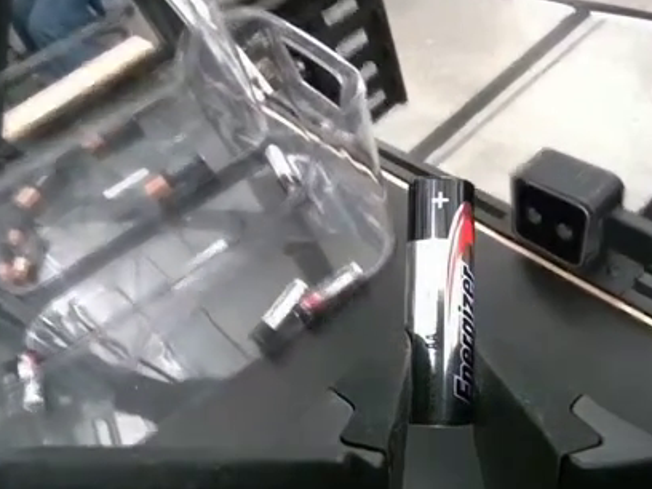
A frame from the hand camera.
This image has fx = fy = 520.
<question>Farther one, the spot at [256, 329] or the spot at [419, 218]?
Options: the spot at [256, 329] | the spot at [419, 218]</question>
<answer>the spot at [256, 329]</answer>
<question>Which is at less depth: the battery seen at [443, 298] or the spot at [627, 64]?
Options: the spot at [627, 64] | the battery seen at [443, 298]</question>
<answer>the battery seen at [443, 298]</answer>
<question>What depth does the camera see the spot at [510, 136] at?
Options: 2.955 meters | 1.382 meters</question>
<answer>1.382 meters</answer>
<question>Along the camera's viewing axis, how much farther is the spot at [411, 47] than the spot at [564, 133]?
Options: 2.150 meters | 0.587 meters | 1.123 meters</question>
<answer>0.587 meters</answer>
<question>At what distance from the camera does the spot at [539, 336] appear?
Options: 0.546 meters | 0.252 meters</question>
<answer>0.252 meters</answer>
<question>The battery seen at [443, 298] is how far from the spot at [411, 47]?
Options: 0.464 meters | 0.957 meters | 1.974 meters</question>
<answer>1.974 meters</answer>
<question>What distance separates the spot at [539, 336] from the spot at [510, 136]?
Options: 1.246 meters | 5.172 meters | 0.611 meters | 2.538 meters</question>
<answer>1.246 meters</answer>
